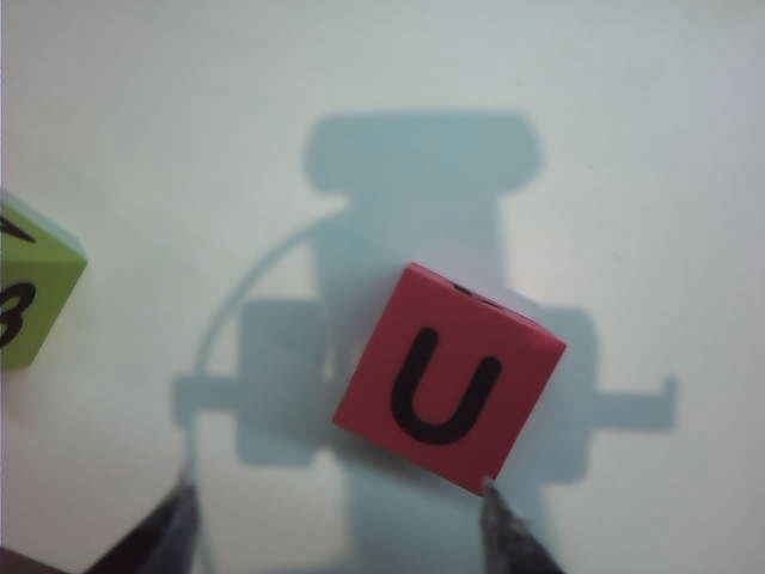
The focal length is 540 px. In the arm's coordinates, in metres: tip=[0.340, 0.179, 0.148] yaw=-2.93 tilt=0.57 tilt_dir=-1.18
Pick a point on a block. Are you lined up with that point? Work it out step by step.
Block: pixel (448, 377)
Spot straight below the gripper: (386, 415)
Gap right in the picture ≈ 0.018 m
Gap up in the picture ≈ 0.012 m
Picture right, in the arm's axes = (cos(yaw), sin(yaw)) = (cos(-2.93), sin(-2.93)) = (-0.978, -0.210)
Picture up, in the arm's axes = (-sin(yaw), cos(yaw)) = (0.210, -0.978)
Move = gap right × picture right + gap up × picture up = 0.018 × (-0.978, -0.210) + 0.012 × (0.210, -0.978) = (-0.015, -0.016) m
Goal = tip + move = (0.340, 0.179) + (-0.015, -0.016) = (0.325, 0.163) m
Length of the move = √((-0.015)² + (-0.016)²) = 0.022 m
Lined up (within 0.02 m)? 0.022 ≥ 0.02, so no
